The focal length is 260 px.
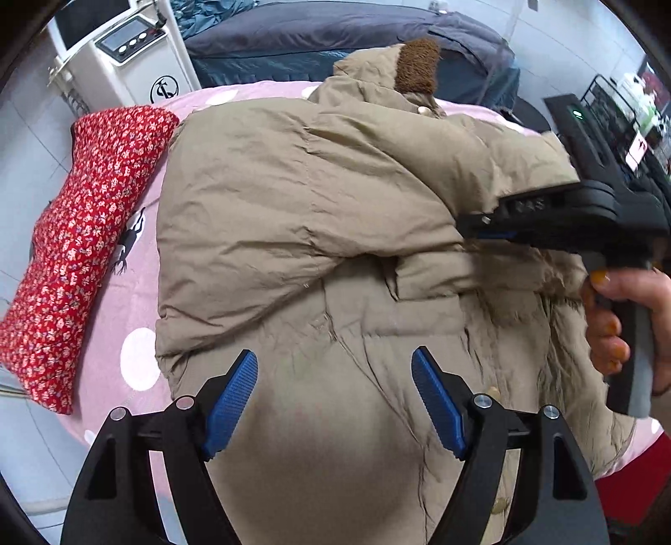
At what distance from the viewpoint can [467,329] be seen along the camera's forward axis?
18.1 centimetres

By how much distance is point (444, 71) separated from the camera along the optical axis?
0.594 metres

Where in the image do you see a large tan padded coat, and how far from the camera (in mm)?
(293, 218), 159 mm

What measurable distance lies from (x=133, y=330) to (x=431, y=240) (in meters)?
0.313

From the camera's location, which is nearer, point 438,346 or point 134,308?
point 438,346

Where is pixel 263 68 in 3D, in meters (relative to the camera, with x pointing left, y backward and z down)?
(0.319, -0.818, -0.919)

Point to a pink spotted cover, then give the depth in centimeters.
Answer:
(138, 293), 24.1 centimeters

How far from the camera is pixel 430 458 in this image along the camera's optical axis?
146 millimetres

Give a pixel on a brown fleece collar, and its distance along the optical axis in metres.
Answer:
[417, 65], 0.241 metres

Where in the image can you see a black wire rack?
(616, 100)

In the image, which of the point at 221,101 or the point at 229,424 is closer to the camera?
the point at 229,424

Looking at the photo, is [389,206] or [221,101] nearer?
[389,206]

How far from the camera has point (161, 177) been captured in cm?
30.6

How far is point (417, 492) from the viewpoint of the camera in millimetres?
139

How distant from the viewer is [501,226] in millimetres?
132

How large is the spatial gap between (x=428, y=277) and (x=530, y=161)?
20.3 centimetres

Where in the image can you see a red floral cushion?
(80,242)

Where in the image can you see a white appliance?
(126, 54)

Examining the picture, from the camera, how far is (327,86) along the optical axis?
0.264 m

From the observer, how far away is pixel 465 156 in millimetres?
164

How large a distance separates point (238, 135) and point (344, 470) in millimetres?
254

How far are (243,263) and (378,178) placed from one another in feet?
0.350

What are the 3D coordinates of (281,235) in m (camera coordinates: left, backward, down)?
(0.034, -0.157, -0.027)
